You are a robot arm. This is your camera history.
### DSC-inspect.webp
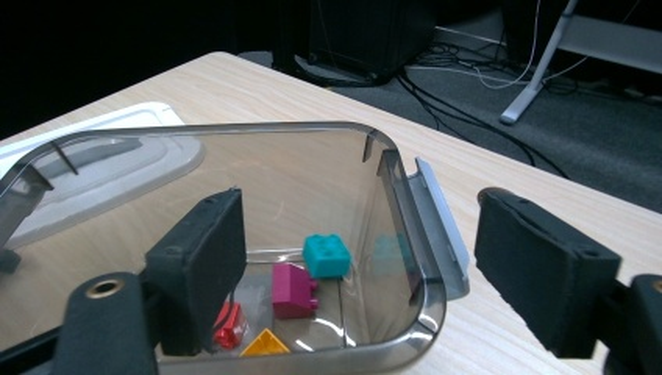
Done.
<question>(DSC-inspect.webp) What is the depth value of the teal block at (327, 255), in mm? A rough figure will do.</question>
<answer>282</answer>
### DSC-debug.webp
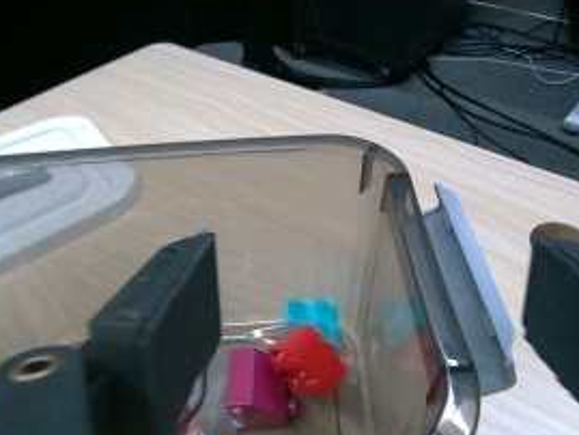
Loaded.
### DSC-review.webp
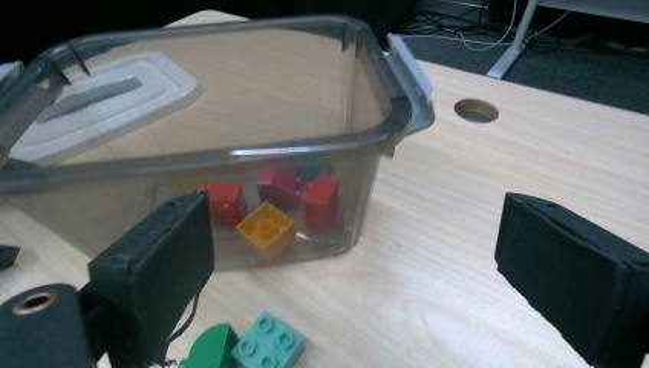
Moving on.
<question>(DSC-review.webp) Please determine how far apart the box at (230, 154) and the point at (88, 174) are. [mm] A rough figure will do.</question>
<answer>64</answer>
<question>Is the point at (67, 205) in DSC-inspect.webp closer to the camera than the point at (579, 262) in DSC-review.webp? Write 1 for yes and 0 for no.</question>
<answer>0</answer>
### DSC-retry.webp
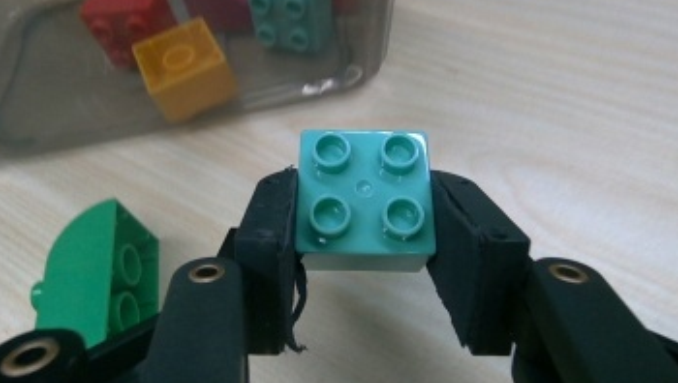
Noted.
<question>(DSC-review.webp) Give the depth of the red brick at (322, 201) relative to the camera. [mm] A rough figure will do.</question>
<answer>198</answer>
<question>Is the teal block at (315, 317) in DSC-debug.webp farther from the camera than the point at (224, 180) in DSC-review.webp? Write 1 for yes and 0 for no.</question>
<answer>1</answer>
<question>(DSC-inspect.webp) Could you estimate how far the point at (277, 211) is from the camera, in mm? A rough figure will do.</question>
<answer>287</answer>
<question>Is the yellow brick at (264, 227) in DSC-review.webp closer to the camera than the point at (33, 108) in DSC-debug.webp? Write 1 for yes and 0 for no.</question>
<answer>1</answer>
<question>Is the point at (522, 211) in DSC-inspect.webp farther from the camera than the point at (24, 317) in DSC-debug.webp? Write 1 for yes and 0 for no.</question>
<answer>0</answer>
